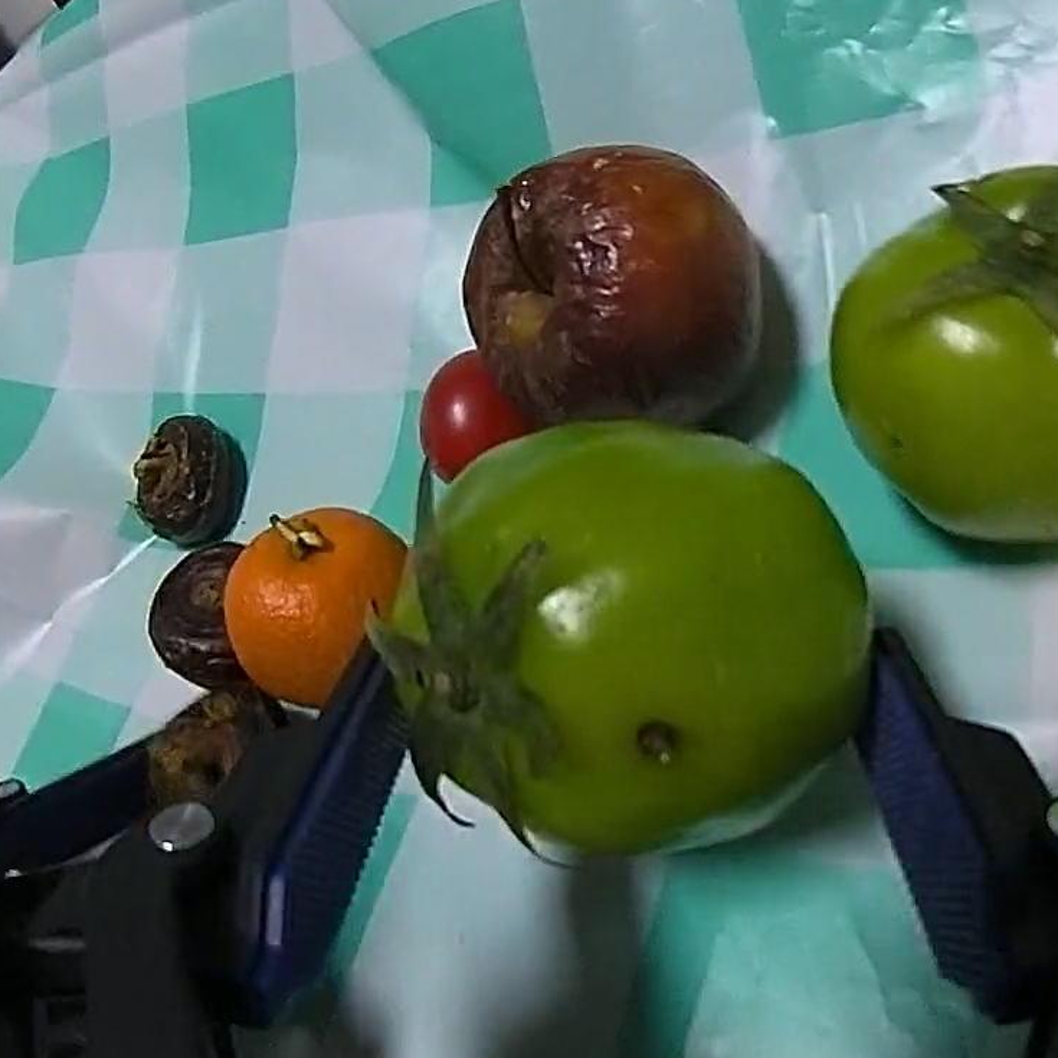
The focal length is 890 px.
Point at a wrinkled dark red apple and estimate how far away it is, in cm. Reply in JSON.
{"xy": [616, 301], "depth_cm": 16.4}
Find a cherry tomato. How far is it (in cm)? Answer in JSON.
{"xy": [474, 412], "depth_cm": 19.7}
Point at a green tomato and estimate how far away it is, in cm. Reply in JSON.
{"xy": [652, 634], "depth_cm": 9.7}
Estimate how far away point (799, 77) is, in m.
0.190
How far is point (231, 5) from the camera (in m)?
0.259
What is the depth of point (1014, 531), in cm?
12.6
